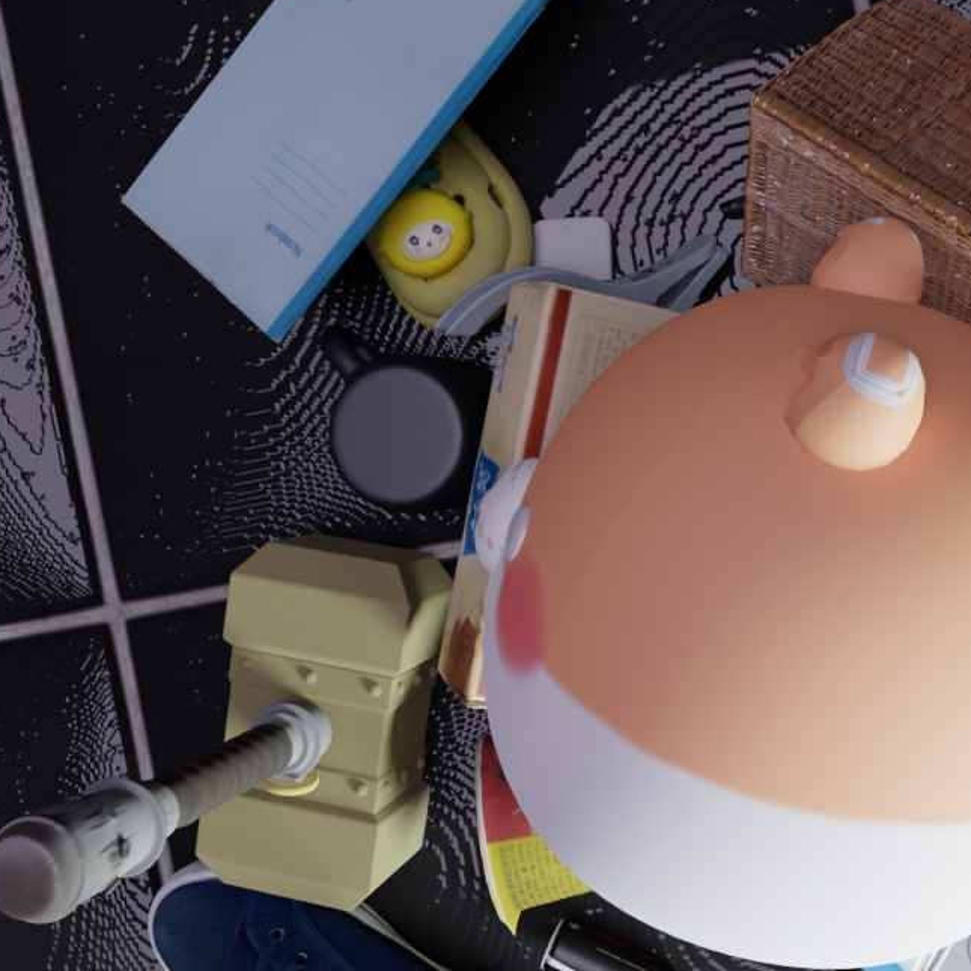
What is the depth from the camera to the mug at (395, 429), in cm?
74.7
